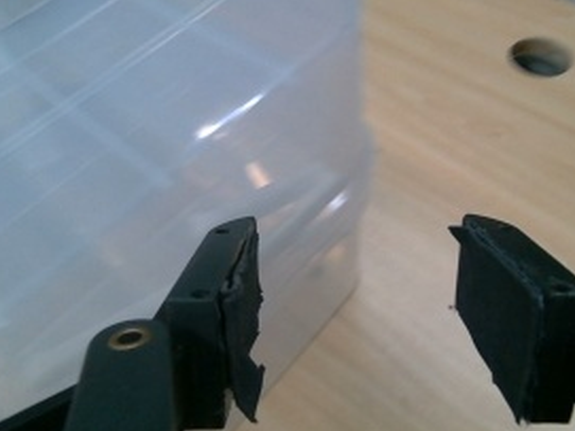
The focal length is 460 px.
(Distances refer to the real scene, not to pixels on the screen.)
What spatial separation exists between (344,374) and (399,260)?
0.079m

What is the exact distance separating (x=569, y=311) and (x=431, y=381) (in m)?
0.193

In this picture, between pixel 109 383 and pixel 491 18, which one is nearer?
pixel 109 383

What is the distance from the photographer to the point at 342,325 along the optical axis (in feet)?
0.873

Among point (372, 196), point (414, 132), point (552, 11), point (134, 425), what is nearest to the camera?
point (134, 425)

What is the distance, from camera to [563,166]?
0.305 meters

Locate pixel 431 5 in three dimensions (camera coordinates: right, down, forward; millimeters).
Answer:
(135, -195, 419)

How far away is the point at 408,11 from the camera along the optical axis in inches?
16.45

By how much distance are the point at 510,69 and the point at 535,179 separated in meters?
0.112

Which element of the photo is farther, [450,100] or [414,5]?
[414,5]

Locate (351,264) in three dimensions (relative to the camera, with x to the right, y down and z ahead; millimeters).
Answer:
(35, 27, 249)

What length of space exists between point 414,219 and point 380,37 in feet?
0.629

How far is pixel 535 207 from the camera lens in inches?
11.46

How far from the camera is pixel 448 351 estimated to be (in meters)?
0.249

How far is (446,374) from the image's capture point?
0.243 meters

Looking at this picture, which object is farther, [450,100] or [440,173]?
[450,100]

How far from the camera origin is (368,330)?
262 millimetres

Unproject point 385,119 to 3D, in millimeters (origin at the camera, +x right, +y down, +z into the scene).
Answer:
(76, -73, 349)

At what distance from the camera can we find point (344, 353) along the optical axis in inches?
10.09

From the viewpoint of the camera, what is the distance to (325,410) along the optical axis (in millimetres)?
241

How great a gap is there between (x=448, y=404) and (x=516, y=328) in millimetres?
185

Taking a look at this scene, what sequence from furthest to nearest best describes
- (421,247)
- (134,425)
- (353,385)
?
(421,247) → (353,385) → (134,425)

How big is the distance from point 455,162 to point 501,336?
0.849 feet
